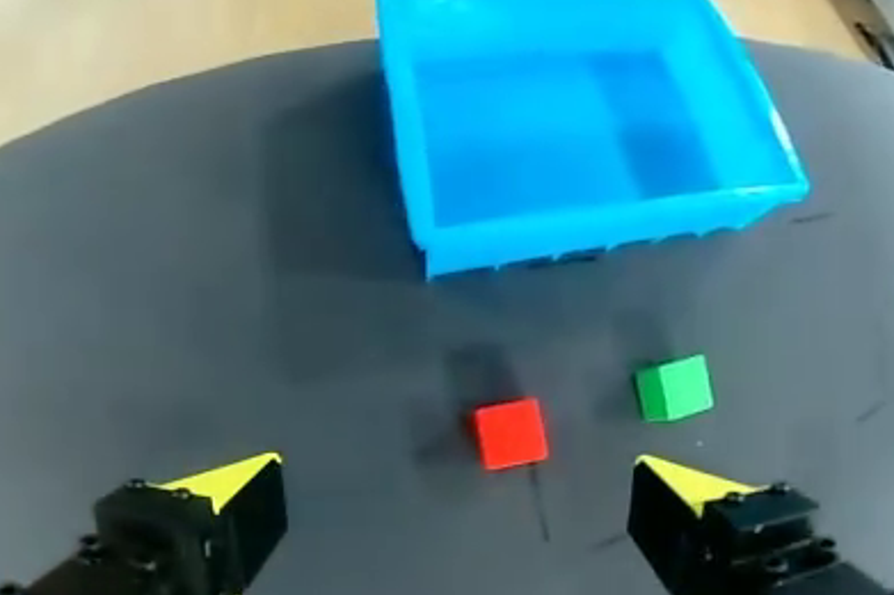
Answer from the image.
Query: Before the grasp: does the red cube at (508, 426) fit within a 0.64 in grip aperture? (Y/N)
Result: N
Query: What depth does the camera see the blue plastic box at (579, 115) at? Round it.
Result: 12 in
